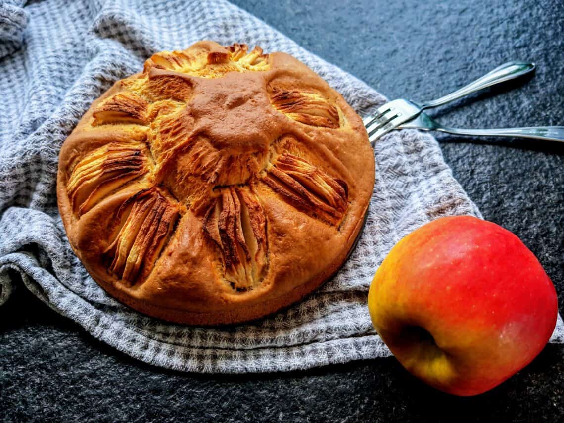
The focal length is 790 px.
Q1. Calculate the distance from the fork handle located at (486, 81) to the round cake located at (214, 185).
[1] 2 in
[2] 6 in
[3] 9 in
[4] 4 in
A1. [3] 9 in

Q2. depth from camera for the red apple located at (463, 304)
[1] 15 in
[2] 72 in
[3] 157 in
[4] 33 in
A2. [1] 15 in

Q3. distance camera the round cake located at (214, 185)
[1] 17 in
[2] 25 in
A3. [1] 17 in

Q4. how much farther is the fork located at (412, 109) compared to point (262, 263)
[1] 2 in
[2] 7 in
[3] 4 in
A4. [3] 4 in

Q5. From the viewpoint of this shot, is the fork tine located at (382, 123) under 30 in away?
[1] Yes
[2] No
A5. [1] Yes

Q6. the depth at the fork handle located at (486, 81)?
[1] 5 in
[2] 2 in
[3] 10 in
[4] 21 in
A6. [4] 21 in

